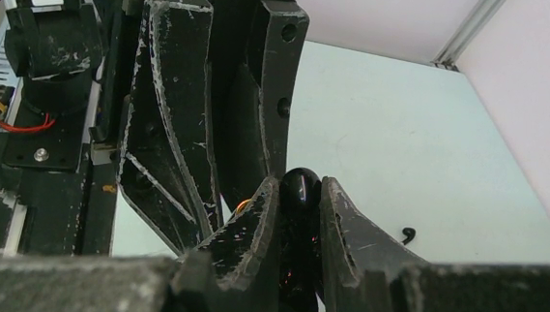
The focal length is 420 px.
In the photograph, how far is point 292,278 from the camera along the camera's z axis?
0.441ft

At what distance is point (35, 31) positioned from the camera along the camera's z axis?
395 mm

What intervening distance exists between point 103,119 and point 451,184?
1.988 ft

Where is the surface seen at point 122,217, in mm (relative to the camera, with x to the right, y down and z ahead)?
(-164, 66, 464)

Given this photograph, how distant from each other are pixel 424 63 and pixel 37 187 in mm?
831

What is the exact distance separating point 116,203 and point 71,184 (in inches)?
2.00

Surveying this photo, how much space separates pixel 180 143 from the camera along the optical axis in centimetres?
16.2

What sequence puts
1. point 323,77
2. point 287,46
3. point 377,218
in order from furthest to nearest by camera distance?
point 323,77, point 377,218, point 287,46

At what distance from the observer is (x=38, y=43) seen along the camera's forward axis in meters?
0.40

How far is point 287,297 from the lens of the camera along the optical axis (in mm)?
134

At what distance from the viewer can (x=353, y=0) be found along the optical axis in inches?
32.08

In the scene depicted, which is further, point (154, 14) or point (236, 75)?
point (236, 75)

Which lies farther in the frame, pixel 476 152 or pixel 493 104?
pixel 493 104

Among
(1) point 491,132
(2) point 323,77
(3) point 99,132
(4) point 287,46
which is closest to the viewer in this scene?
(4) point 287,46

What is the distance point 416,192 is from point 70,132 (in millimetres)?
483

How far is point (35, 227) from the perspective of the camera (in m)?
0.43

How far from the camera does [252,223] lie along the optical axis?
0.334ft

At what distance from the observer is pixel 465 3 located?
2.807ft

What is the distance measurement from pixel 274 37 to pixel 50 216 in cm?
36.9

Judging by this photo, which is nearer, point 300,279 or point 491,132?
point 300,279

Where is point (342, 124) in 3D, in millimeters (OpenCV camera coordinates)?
(111, -52, 673)

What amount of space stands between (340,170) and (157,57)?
0.48 metres

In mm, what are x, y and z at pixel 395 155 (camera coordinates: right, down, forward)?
(198, -1, 668)
